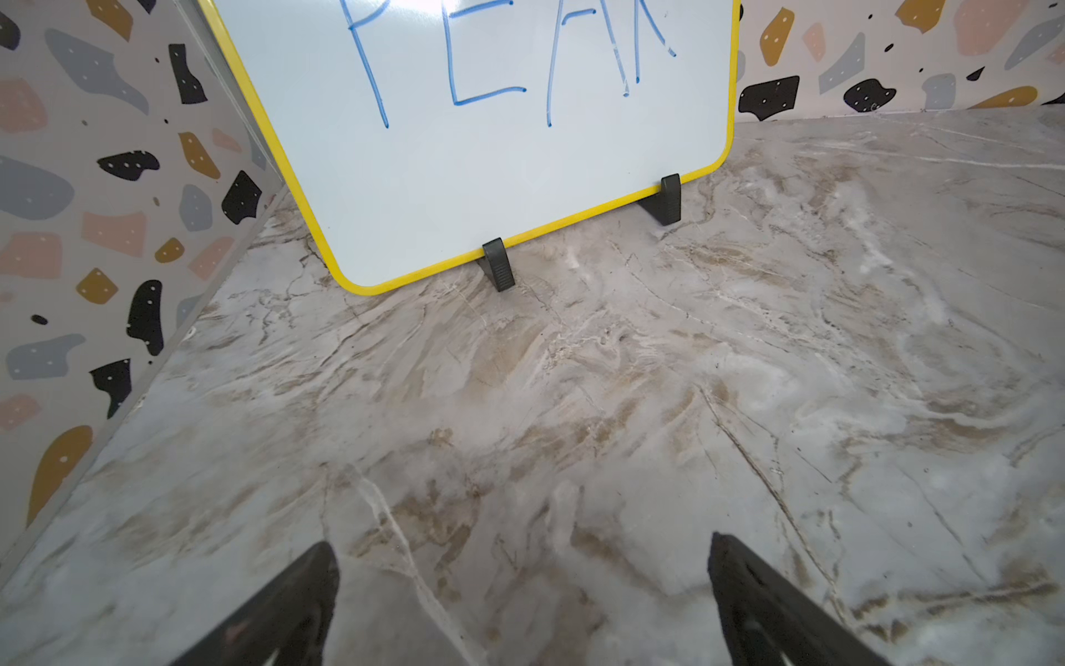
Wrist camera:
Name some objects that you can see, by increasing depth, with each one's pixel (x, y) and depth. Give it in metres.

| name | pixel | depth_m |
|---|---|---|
| whiteboard with yellow frame | [408, 137] | 0.211 |
| black plastic stand | [495, 263] | 0.242 |
| black plastic stand | [665, 206] | 0.273 |

